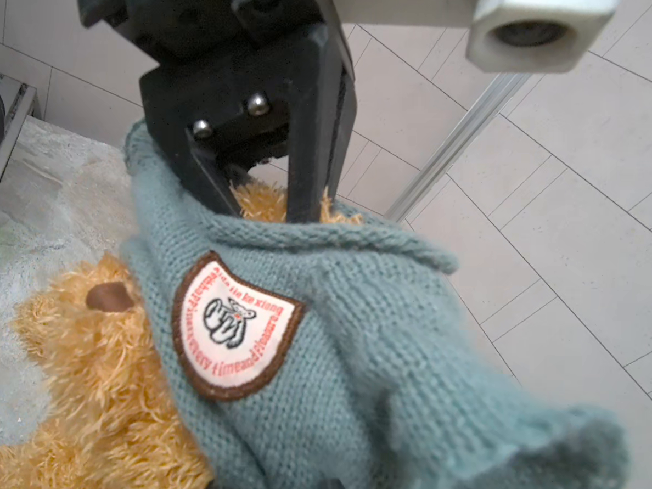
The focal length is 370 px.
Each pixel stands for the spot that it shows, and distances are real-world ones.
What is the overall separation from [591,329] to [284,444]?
2.150ft

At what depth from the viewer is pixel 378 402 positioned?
0.269 feet

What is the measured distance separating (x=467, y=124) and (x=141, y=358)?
2.746ft

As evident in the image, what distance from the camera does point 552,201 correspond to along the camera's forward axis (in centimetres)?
69.9

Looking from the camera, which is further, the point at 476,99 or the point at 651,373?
the point at 476,99

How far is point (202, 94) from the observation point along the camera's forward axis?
123 millimetres

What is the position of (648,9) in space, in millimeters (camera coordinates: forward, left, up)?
(687, -464, 318)

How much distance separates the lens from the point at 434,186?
0.878 m

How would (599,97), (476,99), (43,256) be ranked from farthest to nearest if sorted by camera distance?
1. (476,99)
2. (599,97)
3. (43,256)

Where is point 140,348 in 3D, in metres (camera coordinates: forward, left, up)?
(0.105, 0.058, -0.030)

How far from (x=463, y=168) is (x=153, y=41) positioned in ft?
2.610

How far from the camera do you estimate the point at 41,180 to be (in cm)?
40.4

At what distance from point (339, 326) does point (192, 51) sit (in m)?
0.098

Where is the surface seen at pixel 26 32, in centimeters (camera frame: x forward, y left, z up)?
(48.2, 41.3, 27.3)

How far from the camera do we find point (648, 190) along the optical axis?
0.613m

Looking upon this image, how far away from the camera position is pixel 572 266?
649 millimetres

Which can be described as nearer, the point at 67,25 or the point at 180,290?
the point at 180,290

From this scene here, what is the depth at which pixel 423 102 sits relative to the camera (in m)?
0.787

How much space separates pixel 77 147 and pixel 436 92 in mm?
639

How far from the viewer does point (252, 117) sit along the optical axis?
0.126 metres

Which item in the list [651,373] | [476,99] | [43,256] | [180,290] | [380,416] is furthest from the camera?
[476,99]

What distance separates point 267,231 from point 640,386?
64.0 cm

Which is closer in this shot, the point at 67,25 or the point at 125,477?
the point at 125,477
